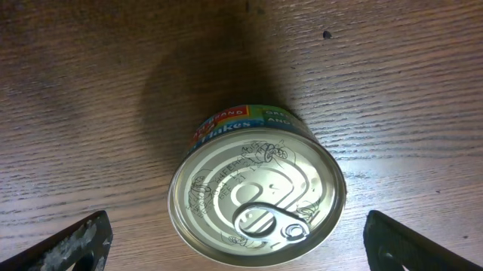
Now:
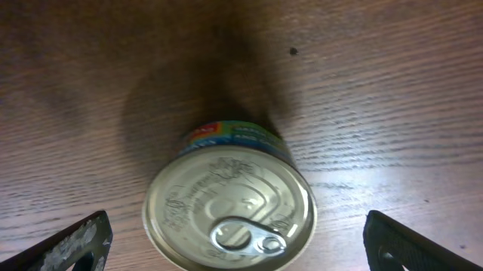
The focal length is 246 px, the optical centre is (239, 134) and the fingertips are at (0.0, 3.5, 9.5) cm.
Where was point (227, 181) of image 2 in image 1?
[258, 165]
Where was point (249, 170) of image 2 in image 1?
[281, 155]
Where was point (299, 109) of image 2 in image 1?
[326, 96]
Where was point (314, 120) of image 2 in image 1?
[339, 107]
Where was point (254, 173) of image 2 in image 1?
[286, 158]
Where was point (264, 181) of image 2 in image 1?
[295, 167]
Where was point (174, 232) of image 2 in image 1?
[197, 218]
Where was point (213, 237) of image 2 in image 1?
[236, 223]
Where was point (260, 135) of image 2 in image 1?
[291, 120]
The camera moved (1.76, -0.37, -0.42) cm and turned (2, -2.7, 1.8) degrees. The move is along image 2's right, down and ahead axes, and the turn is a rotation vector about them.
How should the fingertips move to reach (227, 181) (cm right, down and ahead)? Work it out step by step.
In image 1: (258, 165)
Lens distortion: small
Without the rotation = (258, 165) rotated by (-2, 2.7, -1.8) degrees = (271, 173)
Disparity in x = 271 - 227 = 44 px
Pixels from centre = 271 - 239 = 32 px
Depth = (focal length * move right - pixels from centre * move ahead) / disparity = (246 * 1.76 - 32 * (-0.42)) / 44 = (432.96 - (-13.44)) / 44 = 446.4 / 44 = 10.1 cm
Right of the camera = (x - centre x) * depth / focal length = (227 - 239) * 10.1 / 246 = -0.5 cm
Down from the camera = (y - centre y) * depth / focal length = (181 - 134) * 10.1 / 246 = 1.9 cm
From the fingertips = (right, down, depth) - fingertips = (-0.5, 1.9, 10.1) - (0.0, 3.5, 9.5) = (-0.5, -1.6, 0.6) cm
Between the fingers? maybe
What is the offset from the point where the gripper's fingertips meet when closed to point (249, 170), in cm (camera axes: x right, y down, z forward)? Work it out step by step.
In image 1: (281, 155)
Lens distortion: small
Without the rotation = (281, 155) rotated by (-2, 2.7, -1.8) degrees = (294, 162)
Disparity in x = 294 - 249 = 45 px
Pixels from centre = 294 - 239 = 55 px
Depth = (focal length * move right - pixels from centre * move ahead) / disparity = (246 * 1.76 - 55 * (-0.42)) / 45 = (432.96 - (-23.1)) / 45 = 456.06 / 45 = 10.1 cm
Right of the camera = (x - centre x) * depth / focal length = (249 - 239) * 10.1 / 246 = 0.4 cm
Down from the camera = (y - centre y) * depth / focal length = (170 - 134) * 10.1 / 246 = 1.5 cm
From the fingertips = (right, down, depth) - fingertips = (0.4, 1.5, 10.1) - (0.0, 3.5, 9.5) = (0.4, -2.0, 0.6) cm
Between the fingers? maybe
